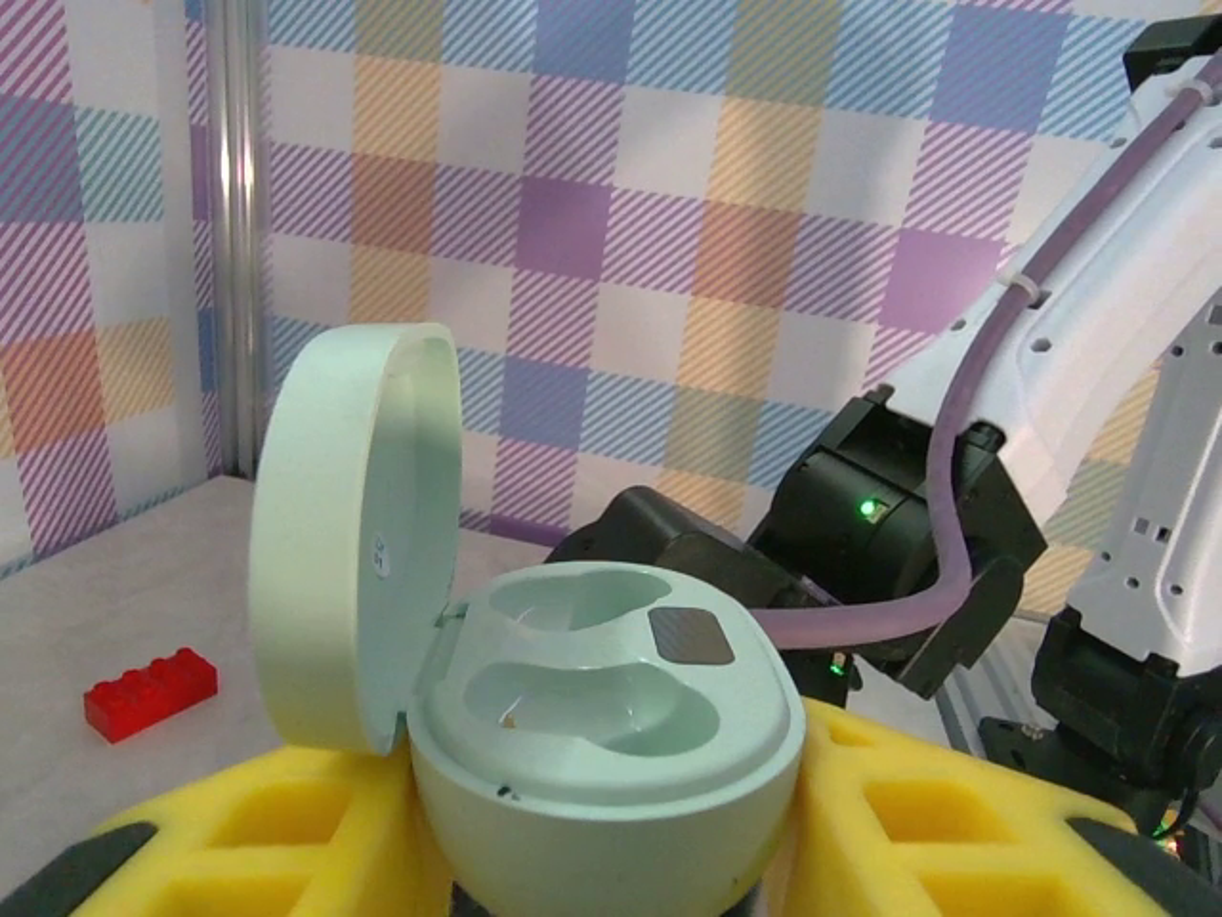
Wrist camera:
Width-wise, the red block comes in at 1.3 inches.
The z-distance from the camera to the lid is 2.1 inches.
